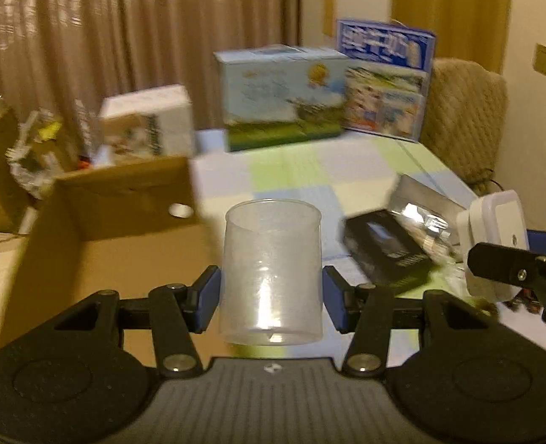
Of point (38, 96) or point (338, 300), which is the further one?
point (38, 96)

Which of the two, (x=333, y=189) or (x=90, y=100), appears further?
(x=90, y=100)

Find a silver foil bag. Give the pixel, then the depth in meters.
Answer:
[424, 202], 0.464 meters

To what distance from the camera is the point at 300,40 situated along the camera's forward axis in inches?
53.17

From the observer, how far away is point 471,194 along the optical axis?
1.813 feet

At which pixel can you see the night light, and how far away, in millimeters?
(496, 241), 135 millimeters

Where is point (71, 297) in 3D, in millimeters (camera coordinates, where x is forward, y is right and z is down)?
(361, -275, 110)

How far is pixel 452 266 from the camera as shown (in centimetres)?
40.8

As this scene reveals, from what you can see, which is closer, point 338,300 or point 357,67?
point 338,300

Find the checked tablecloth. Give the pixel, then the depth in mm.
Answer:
(302,173), 609 mm

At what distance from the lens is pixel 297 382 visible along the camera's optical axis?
5.8 cm

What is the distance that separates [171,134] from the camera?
592mm

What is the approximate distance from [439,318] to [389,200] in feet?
1.504

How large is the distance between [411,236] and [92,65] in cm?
157.6

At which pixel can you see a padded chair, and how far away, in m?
[466,114], 0.796 m

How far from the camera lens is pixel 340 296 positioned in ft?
0.358

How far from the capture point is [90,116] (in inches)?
54.46

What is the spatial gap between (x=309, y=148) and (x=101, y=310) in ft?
2.126

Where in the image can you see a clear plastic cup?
(271,270)

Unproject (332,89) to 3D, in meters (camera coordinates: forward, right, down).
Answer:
(0.637, 0.132, -0.287)

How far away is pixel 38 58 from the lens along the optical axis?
3.577 feet

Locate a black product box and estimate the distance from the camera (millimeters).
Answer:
(386, 249), 391 millimeters

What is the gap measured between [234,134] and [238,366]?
2.038 ft
